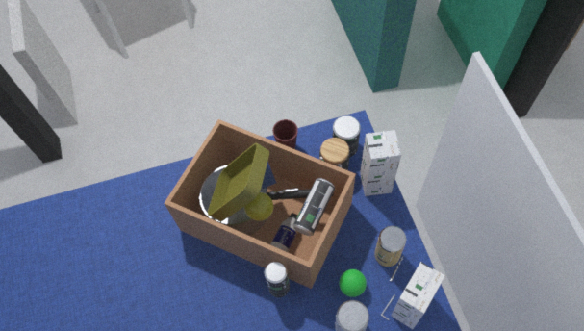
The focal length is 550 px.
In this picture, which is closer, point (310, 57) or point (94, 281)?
point (94, 281)

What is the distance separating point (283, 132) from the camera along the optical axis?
1.544 metres

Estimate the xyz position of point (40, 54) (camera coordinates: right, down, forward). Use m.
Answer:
(-1.090, -0.483, 2.481)

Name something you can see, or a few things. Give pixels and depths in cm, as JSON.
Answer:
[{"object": "can", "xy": [277, 279], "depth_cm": 125.0}, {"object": "box", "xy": [380, 163], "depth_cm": 132.7}]

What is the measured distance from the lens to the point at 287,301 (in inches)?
53.49

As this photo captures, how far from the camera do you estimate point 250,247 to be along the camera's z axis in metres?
1.303

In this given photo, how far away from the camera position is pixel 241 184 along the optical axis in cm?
135.9

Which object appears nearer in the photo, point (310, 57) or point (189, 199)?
point (189, 199)

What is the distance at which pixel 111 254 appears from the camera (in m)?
1.440

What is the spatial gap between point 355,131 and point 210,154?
38.5cm

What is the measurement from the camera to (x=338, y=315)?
1228 mm

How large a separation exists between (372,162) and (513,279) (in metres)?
0.724

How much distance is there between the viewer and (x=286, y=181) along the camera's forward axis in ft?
4.972

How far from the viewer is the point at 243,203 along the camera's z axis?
1265 millimetres

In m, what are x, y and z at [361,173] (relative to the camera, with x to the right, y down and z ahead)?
(0.190, 0.022, 1.498)

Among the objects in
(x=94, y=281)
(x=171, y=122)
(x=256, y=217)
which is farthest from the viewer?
(x=171, y=122)

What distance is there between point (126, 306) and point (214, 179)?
0.379 meters

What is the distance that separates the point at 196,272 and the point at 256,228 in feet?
0.610
